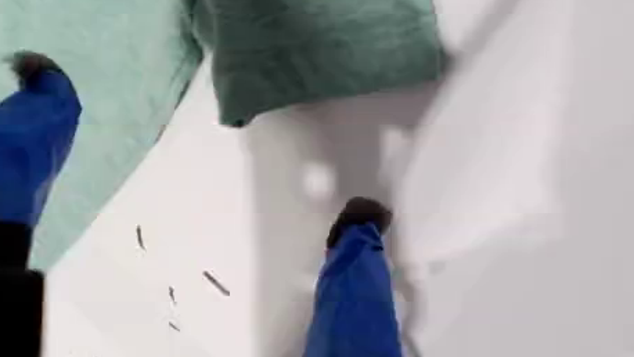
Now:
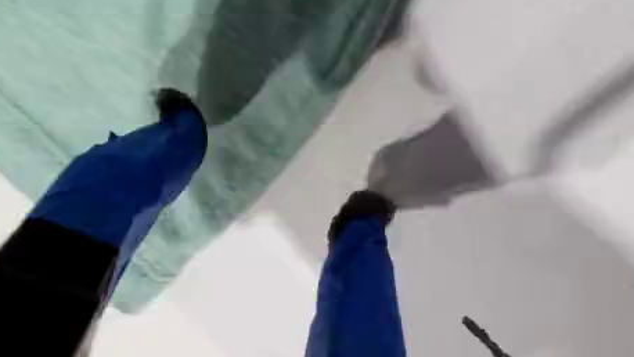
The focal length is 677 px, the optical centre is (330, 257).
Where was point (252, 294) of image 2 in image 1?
[99, 240]
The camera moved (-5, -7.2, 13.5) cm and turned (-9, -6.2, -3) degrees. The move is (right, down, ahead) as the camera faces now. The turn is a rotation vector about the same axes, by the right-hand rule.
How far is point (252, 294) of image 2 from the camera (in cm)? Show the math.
In image 1: (99, 240)
Lens distortion: small
With the camera's turn undone = (99, 240) rotated by (9, 6.2, 3) degrees = (179, 124)
Disparity in y = 124 − 294 = -170 px
Pixels from centre = 124 − 257 = -133 px
Depth = (focal length × move down − pixels from centre × move ahead) / disparity = (677 × (-7.2) − (-133) × 13.5) / (-170) = (-4874.4 − (-1795.5)) / (-170) = -3078.9 / (-170) = 18.1 cm
